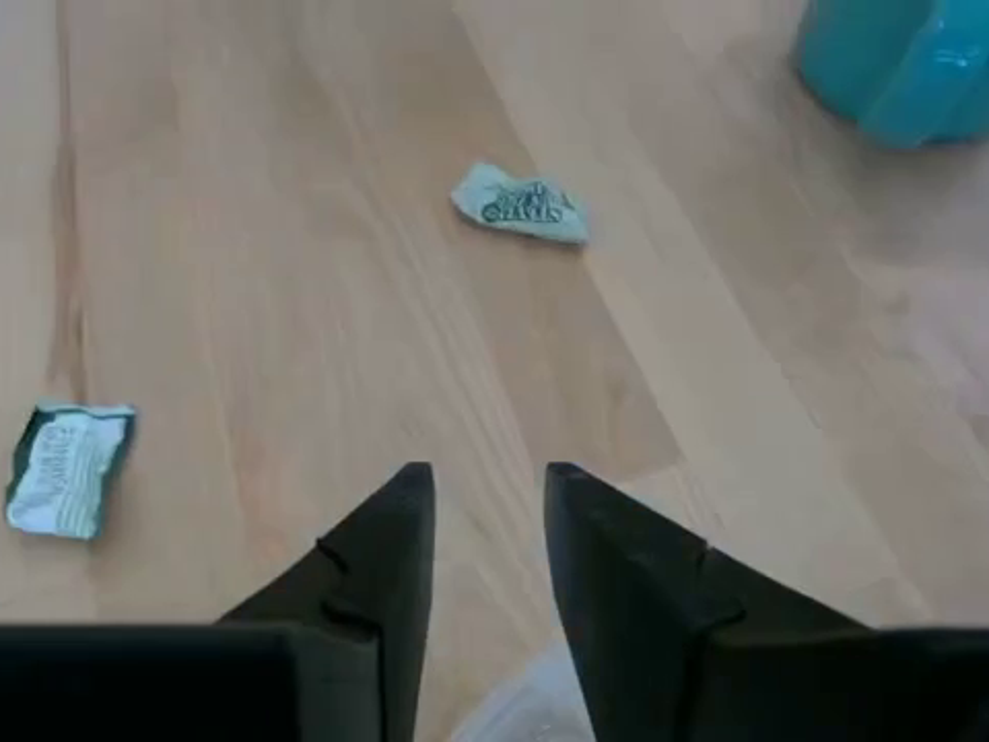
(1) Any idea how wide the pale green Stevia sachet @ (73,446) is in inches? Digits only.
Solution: 1.3
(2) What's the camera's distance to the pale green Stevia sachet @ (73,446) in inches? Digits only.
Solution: 8.5
